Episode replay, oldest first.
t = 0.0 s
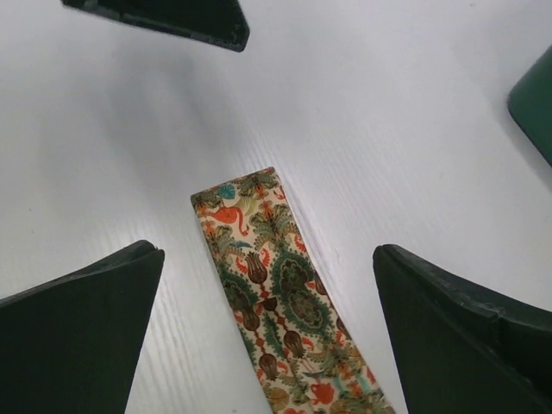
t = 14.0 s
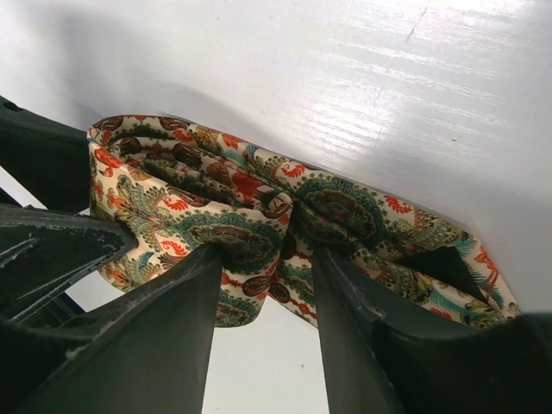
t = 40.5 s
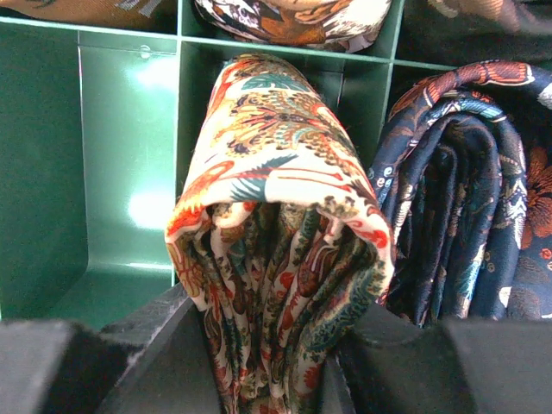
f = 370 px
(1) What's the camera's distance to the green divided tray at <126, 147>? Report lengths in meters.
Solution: Depth: 0.173 meters.
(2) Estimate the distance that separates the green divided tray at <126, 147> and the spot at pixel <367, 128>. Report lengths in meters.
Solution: It's about 0.114 meters.
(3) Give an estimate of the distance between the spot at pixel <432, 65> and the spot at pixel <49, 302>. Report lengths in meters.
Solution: ~0.166 meters
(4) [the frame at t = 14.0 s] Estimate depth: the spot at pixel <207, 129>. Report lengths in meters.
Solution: 0.172 meters.
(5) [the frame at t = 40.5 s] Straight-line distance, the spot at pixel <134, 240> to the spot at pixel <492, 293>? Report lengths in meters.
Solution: Close to 0.159 meters.
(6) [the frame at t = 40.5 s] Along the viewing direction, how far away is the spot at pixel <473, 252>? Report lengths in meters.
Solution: Around 0.105 meters.
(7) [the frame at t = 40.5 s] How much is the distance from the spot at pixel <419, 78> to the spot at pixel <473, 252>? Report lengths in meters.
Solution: Roughly 0.051 meters.
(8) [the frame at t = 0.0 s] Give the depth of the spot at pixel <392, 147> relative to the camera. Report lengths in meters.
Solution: The depth is 0.302 meters.
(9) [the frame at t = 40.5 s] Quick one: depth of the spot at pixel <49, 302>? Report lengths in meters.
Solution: 0.154 meters.
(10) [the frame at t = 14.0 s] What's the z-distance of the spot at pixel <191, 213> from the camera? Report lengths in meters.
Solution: The camera is 0.139 meters from the spot at pixel <191, 213>.
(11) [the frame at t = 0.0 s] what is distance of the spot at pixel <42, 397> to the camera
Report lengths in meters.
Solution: Looks like 0.074 meters.
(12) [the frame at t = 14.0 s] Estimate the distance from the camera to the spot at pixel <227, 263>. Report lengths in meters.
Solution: Looks like 0.145 meters.
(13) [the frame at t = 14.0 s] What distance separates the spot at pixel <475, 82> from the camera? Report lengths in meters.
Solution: 0.106 meters or so.
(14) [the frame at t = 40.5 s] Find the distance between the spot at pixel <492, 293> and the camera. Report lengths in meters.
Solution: I'd say 0.104 meters.
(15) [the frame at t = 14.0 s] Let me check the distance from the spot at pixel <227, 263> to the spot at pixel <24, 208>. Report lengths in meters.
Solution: I get 0.086 meters.
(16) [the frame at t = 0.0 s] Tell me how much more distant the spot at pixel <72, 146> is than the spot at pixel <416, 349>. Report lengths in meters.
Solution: Looks like 0.190 meters.
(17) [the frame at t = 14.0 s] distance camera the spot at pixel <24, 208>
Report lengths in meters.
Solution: Somewhere near 0.149 meters.
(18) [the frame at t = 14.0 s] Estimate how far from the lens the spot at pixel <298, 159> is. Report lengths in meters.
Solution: 0.152 meters, roughly.
